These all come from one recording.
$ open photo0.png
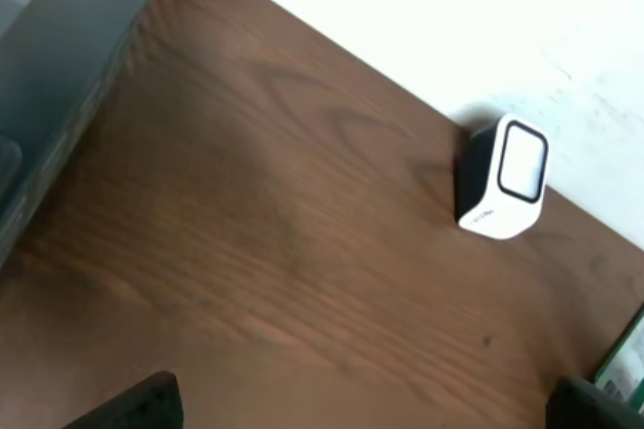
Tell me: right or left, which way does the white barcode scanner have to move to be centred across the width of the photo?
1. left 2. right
1
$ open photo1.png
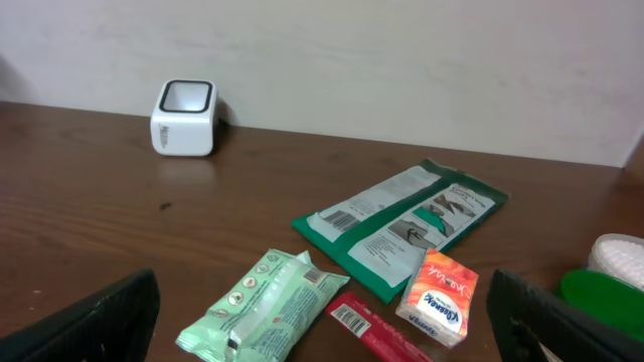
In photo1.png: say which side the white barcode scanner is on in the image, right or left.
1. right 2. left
2
